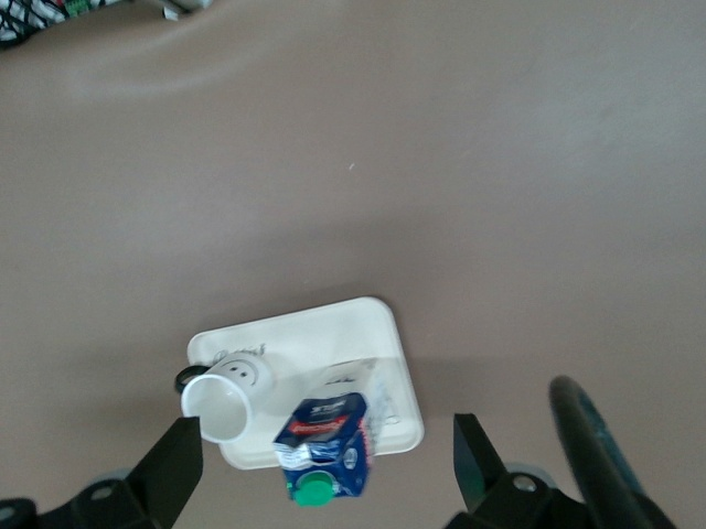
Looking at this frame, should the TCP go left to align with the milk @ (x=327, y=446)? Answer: yes
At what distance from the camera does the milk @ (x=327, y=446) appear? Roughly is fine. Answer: about 0.37 m
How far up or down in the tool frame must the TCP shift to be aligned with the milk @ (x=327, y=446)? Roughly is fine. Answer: 0.12 m down
